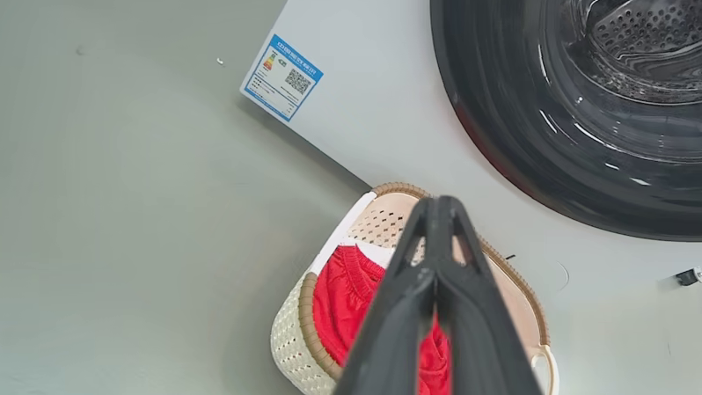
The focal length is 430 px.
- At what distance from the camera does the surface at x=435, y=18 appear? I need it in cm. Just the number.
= 38.8
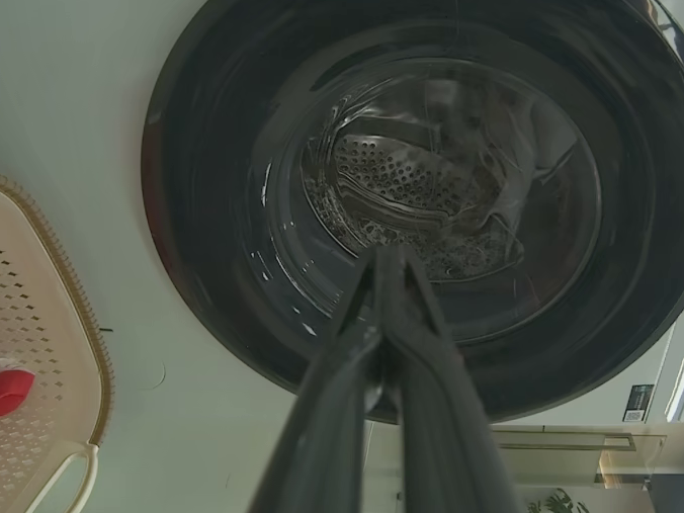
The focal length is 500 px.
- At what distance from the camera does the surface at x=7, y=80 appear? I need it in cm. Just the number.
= 42.5
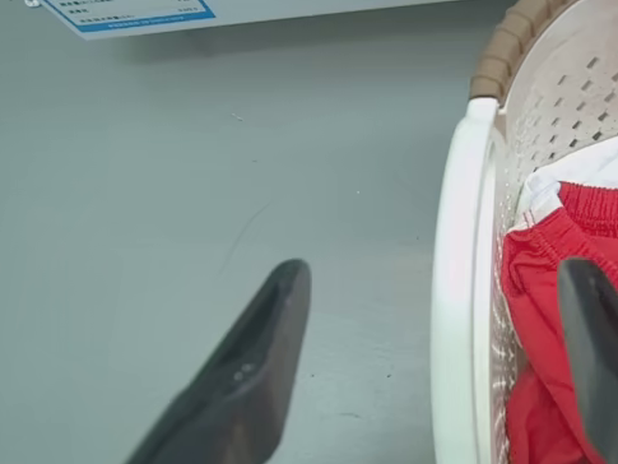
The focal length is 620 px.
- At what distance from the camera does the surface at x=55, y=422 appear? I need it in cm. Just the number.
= 31.8
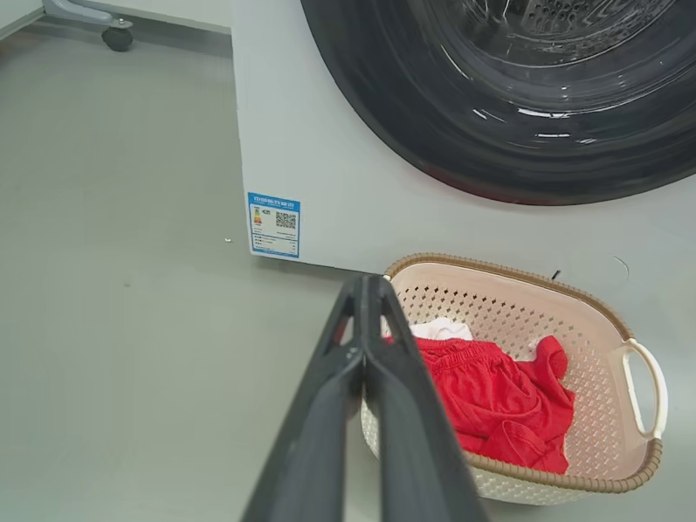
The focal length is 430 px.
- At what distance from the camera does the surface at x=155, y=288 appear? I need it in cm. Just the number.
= 59.5
